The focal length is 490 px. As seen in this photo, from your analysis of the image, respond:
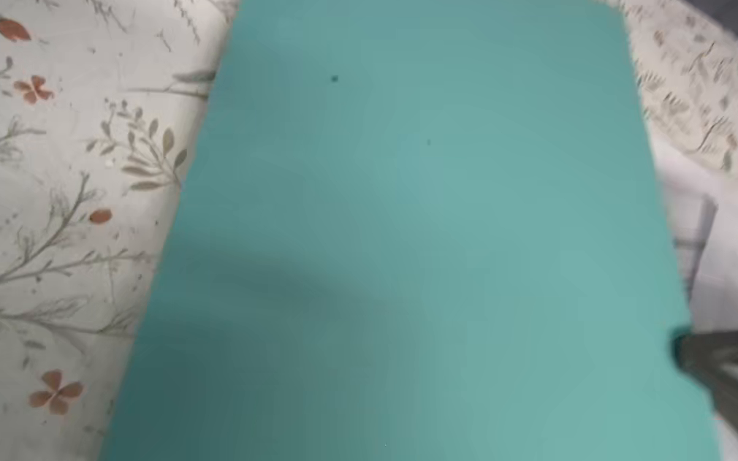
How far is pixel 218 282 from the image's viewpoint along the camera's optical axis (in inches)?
7.50

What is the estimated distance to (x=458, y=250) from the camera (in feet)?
0.703

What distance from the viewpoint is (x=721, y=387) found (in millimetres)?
195

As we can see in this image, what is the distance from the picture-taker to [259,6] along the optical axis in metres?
0.258

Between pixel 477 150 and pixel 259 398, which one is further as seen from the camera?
pixel 477 150

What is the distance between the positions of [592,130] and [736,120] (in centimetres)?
36.6

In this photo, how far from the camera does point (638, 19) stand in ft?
1.584

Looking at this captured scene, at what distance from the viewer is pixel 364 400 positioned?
17.9 centimetres

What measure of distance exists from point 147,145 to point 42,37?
58mm

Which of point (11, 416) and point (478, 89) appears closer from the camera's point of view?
point (11, 416)

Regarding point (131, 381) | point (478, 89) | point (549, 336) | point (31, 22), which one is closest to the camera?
point (131, 381)

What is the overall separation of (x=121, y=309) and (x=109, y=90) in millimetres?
92

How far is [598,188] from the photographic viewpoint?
0.818 feet

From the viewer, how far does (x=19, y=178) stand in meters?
0.203

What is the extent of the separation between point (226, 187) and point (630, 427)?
0.191 m

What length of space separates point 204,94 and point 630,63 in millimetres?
258

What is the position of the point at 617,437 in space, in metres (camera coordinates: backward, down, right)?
(-0.187, 0.079, 0.102)

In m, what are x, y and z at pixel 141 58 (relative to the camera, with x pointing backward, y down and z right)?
(-0.242, -0.072, -0.101)

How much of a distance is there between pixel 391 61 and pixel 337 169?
0.235 ft

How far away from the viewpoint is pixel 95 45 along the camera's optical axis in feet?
0.774

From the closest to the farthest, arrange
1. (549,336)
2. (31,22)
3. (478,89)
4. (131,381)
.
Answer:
(131,381), (549,336), (31,22), (478,89)

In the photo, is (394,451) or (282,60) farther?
(282,60)

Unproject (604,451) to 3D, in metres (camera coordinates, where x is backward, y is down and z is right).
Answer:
(-0.184, 0.083, 0.095)
